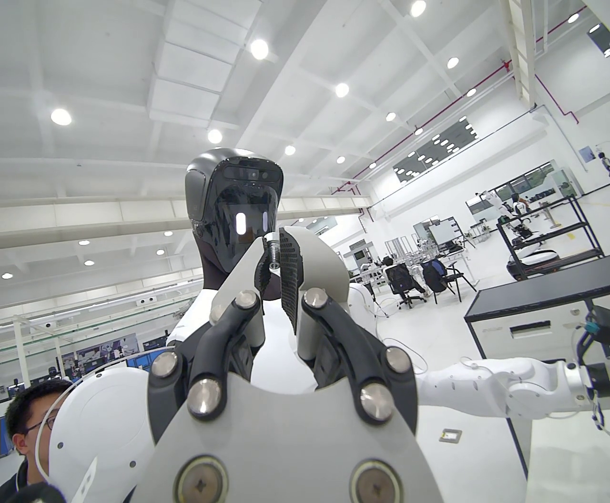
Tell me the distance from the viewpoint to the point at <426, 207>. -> 18.2 ft
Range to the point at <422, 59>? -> 12.7 ft
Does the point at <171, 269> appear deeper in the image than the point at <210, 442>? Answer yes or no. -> yes
